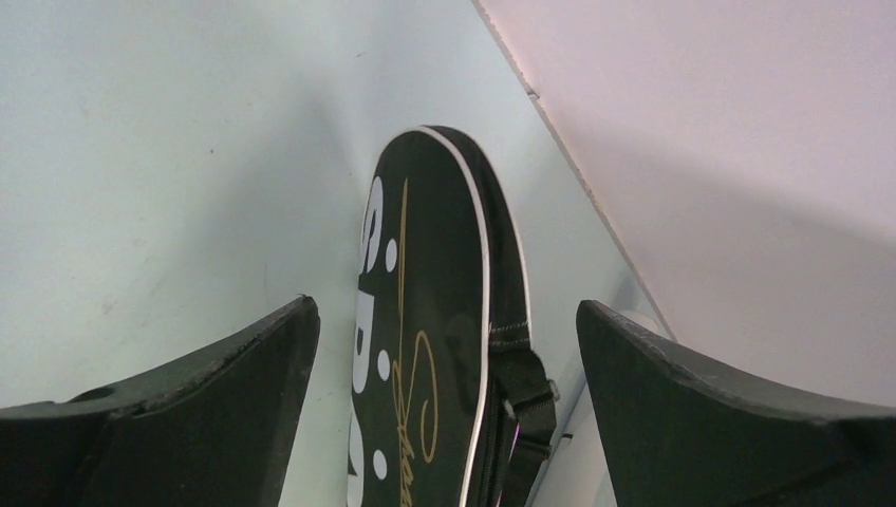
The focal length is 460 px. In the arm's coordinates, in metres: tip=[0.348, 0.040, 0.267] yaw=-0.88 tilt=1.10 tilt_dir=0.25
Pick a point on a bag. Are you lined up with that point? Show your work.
Bag: at (452, 390)
Going straight down, the gripper lands at: (228, 291)
Gap right in the image ≈ 0.054 m
Gap up in the image ≈ -0.046 m
Image right, in the arm's axes = (cos(yaw), sin(yaw)) = (cos(-0.88), sin(-0.88)) = (0.637, -0.771)
Image up, in the arm's axes = (-sin(yaw), cos(yaw)) = (0.771, 0.637)
Move = gap right * image right + gap up * image up = 0.054 * (0.637, -0.771) + (-0.046) * (0.771, 0.637) = (-0.001, -0.071) m
Goal = tip + move = (0.348, 0.040) + (-0.001, -0.071) = (0.347, -0.031) m
Length of the move = sqrt((-0.001)^2 + (-0.071)^2) = 0.071 m
Lined up (within 0.02 m)? 0.071 >= 0.02, so no
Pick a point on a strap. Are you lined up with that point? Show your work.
Strap: at (515, 364)
Going straight down, the gripper lands at: (228, 291)
Gap right in the image ≈ 0.063 m
Gap up in the image ≈ -0.030 m
Image right, in the arm's axes = (cos(yaw), sin(yaw)) = (cos(-0.88), sin(-0.88)) = (0.637, -0.771)
Image up, in the arm's axes = (-sin(yaw), cos(yaw)) = (0.771, 0.637)
Move = gap right * image right + gap up * image up = 0.063 * (0.637, -0.771) + (-0.030) * (0.771, 0.637) = (0.017, -0.068) m
Goal = tip + move = (0.348, 0.040) + (0.017, -0.068) = (0.365, -0.028) m
Length of the move = sqrt(0.017^2 + (-0.068)^2) = 0.070 m
Lined up (within 0.02 m)? 0.070 >= 0.02, so no
